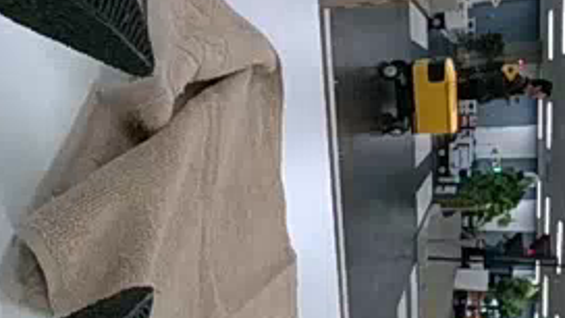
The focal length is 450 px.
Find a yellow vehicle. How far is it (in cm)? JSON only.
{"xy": [424, 80], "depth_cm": 449.0}
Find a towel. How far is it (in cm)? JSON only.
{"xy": [158, 215], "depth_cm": 30.1}
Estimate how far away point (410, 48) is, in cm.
638.9
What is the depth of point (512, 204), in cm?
905.8
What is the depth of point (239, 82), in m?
0.406
